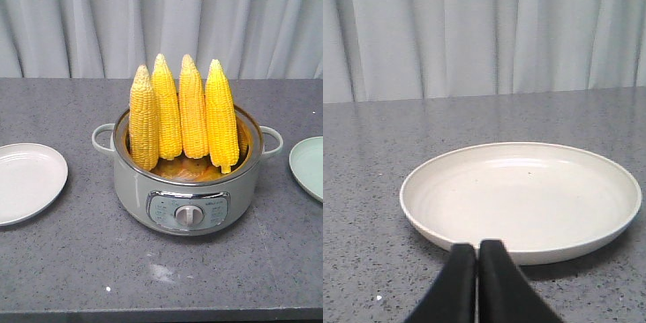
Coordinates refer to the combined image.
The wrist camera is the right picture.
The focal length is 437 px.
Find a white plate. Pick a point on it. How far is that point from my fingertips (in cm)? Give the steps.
Where the fingertips would meet: pixel (475, 270), depth ~ 12.0 cm
White plate: pixel (520, 197), depth ~ 39.4 cm
Forward = object depth - fingertip depth = 39.4 - 12.0 = 27.4 cm
Right of the fingertips ~ 4.2 cm
Down from the fingertips ~ 0.3 cm
Distance = sqrt(forward**2 + right**2 + down**2) = sqrt(27.4**2 + 4.2**2 + 0.3**2) = 27.7 cm
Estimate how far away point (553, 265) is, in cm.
30.9
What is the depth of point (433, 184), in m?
0.408
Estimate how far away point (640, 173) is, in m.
0.445
